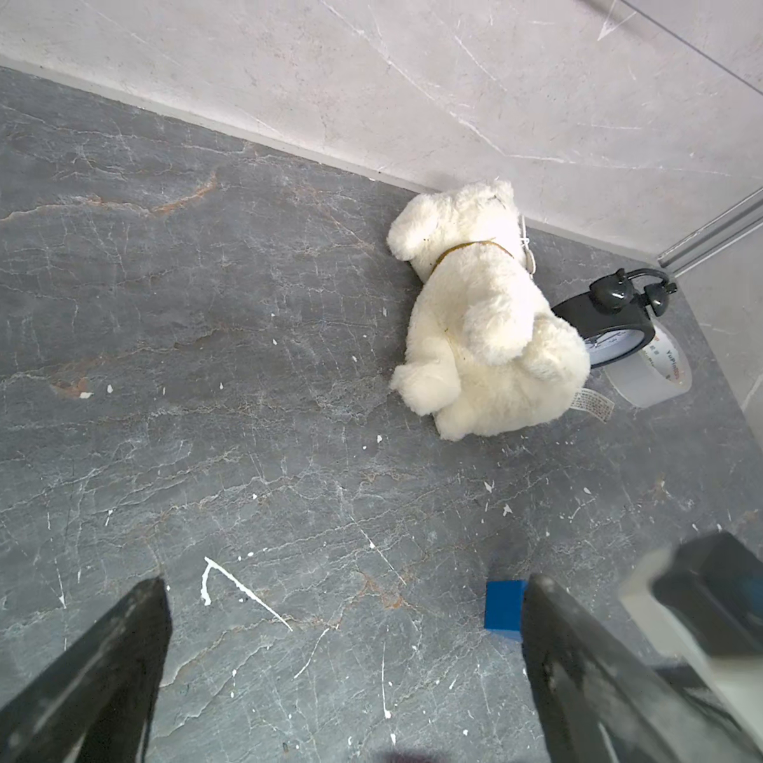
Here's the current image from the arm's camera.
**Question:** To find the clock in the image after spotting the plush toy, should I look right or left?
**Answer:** Right

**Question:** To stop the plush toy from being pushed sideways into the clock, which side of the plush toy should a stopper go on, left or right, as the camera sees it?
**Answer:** Right

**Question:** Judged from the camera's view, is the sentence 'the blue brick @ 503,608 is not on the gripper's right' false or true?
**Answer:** False

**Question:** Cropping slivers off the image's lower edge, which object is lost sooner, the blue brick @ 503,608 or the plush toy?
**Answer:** The blue brick

